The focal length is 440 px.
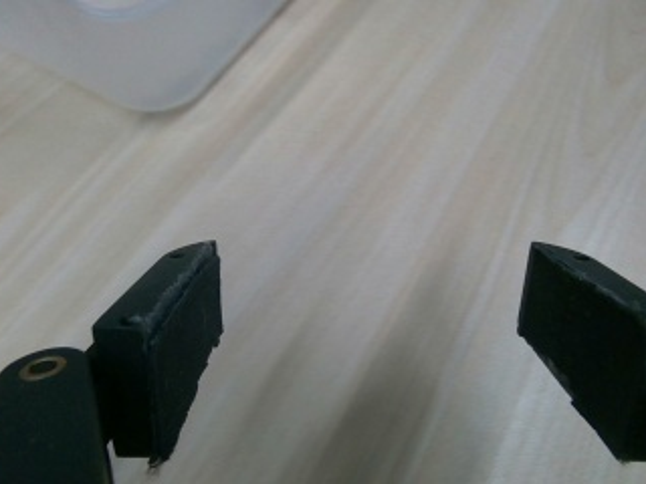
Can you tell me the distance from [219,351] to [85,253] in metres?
0.058

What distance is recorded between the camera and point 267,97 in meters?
0.178

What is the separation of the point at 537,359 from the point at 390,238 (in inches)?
2.37

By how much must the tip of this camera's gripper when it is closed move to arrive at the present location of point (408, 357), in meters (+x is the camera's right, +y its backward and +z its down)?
(0.014, -0.021, 0.028)

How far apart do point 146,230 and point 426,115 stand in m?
0.115

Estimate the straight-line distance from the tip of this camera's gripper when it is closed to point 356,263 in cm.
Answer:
3.4

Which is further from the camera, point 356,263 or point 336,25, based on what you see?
point 336,25

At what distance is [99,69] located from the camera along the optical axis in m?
0.180

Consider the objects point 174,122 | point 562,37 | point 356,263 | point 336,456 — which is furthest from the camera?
point 562,37

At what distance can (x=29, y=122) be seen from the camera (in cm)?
17.2

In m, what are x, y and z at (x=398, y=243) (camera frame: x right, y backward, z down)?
(0.026, -0.151, 0.000)

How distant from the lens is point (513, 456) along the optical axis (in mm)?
122

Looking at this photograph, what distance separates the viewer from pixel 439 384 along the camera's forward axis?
131 mm

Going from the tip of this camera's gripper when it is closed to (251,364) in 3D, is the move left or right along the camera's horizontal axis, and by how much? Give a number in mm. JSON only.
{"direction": "left", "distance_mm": 34}

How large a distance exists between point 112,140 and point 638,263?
19.6 cm

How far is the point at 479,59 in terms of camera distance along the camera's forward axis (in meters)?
0.188

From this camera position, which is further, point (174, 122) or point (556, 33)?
point (556, 33)

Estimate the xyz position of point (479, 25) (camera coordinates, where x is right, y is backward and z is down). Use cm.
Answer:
(7.1, -19.7, -9.9)

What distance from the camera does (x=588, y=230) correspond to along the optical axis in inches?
6.02

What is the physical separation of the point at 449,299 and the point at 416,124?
0.238ft

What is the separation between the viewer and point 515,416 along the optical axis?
0.416ft

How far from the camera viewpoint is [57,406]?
2.19 inches

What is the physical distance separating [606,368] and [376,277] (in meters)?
0.080

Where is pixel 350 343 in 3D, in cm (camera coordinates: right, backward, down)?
(0.9, -13.6, 3.2)

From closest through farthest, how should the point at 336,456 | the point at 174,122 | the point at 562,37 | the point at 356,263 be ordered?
the point at 336,456
the point at 356,263
the point at 174,122
the point at 562,37

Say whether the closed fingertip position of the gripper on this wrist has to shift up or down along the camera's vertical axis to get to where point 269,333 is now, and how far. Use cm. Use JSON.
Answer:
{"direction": "down", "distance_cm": 2.1}

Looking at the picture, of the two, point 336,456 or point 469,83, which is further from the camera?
point 469,83
